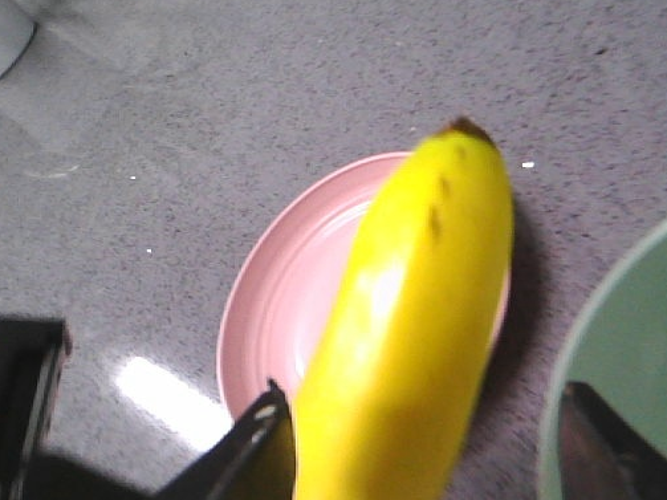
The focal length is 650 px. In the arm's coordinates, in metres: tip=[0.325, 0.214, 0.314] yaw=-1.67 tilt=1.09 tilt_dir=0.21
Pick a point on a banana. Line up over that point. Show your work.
Banana: pixel (386, 398)
Where the gripper would land: below the image
Offset right in the image ≈ -0.017 m
Offset up in the image ≈ 0.016 m
Image right, in the arm's axes = (cos(yaw), sin(yaw)) = (cos(-1.67), sin(-1.67)) = (-0.099, -0.995)
Image up, in the arm's axes = (-sin(yaw), cos(yaw)) = (0.995, -0.099)
Move = offset right · image right + offset up · image up = -0.017 · (-0.099, -0.995) + 0.016 · (0.995, -0.099) = (0.018, 0.015) m
Goal = tip + move = (0.325, 0.214) + (0.018, 0.015) = (0.343, 0.229) m
Length of the move = √(0.018² + 0.015²) = 0.023 m
Already lined up (within 0.02 m)? 0.023 ≥ 0.02, so no
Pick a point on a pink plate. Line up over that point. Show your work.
Pink plate: pixel (288, 281)
Where the gripper would land: below the image
Offset right in the image ≈ -0.195 m
Offset up in the image ≈ 0.205 m
Image right, in the arm's axes = (cos(yaw), sin(yaw)) = (cos(-1.67), sin(-1.67)) = (-0.099, -0.995)
Image up, in the arm's axes = (-sin(yaw), cos(yaw)) = (0.995, -0.099)
Move = offset right · image right + offset up · image up = -0.195 · (-0.099, -0.995) + 0.205 · (0.995, -0.099) = (0.223, 0.174) m
Goal = tip + move = (0.325, 0.214) + (0.223, 0.174) = (0.548, 0.388) m
Length of the move = √(0.223² + 0.174²) = 0.283 m
Already lined up (within 0.02 m)? 0.283 ≥ 0.02, so no
